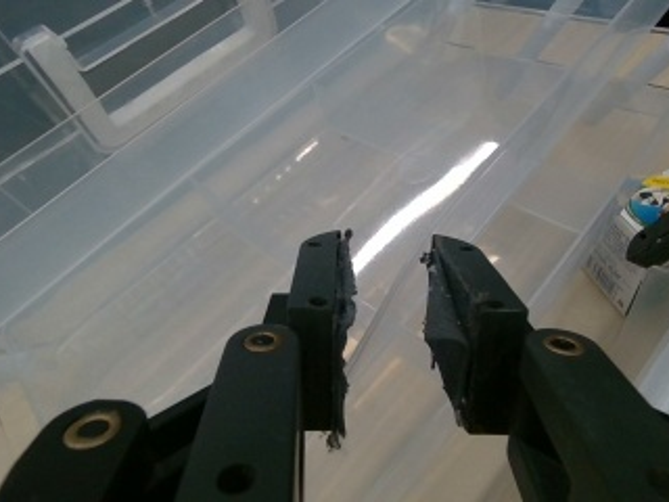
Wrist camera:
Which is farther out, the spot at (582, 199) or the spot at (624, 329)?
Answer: The spot at (582, 199).
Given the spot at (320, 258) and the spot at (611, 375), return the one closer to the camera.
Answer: The spot at (611, 375).
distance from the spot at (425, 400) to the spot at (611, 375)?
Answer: 21.2 cm.
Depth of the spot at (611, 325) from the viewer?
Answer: 26.6 cm.
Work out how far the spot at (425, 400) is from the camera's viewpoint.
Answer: 26.2 cm.
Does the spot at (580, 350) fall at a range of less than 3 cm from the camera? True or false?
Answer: False.
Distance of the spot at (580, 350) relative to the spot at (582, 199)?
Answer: 30.2 cm.
